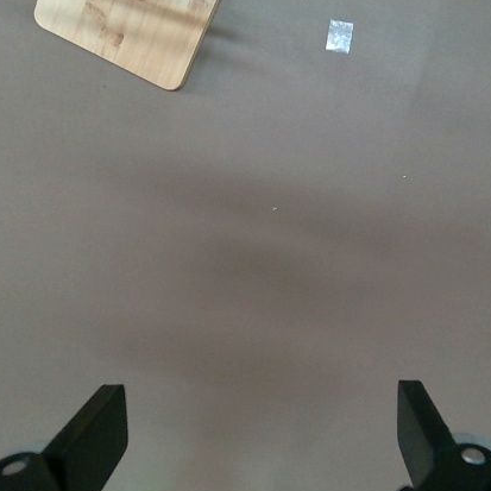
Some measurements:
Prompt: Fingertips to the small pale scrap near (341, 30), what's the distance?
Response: I estimate 39.7 cm.

